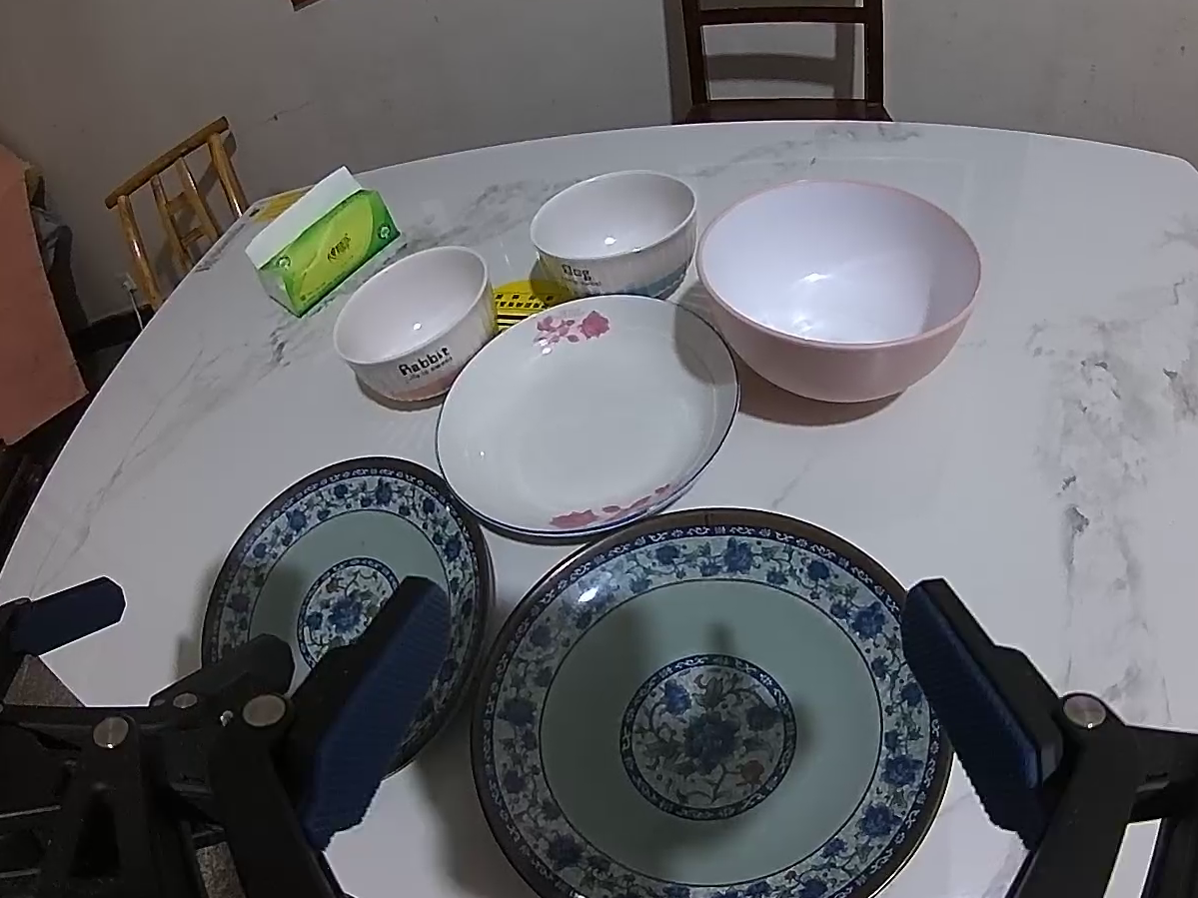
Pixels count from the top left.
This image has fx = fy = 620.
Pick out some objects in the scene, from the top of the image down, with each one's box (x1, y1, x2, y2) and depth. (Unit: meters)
- light wooden chair: [105, 118, 249, 311]; 1.183 m
- green tissue pack: [246, 168, 399, 316]; 0.481 m
- small white bowl: [531, 170, 696, 298]; 0.448 m
- pink bowl: [697, 181, 981, 403]; 0.380 m
- small white bowl: [334, 247, 495, 401]; 0.418 m
- white plate: [437, 296, 738, 537]; 0.364 m
- blue floral plate: [201, 457, 493, 768]; 0.307 m

